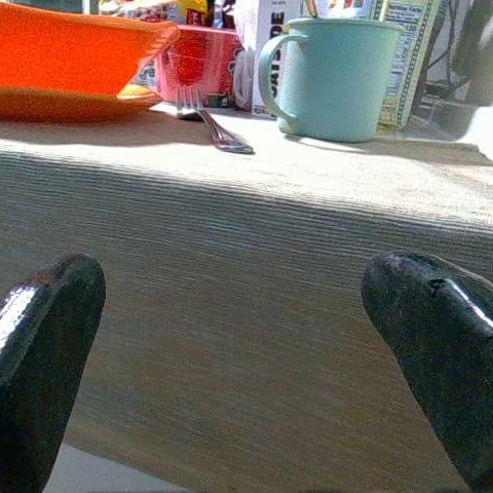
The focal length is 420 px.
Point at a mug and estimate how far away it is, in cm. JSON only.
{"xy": [339, 59], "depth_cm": 28.0}
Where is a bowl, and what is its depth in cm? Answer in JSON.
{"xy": [8, 45], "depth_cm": 24.7}
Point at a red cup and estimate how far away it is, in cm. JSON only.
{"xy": [199, 59], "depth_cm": 46.1}
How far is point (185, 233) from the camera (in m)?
0.165
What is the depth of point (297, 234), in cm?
15.0
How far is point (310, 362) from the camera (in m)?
0.168
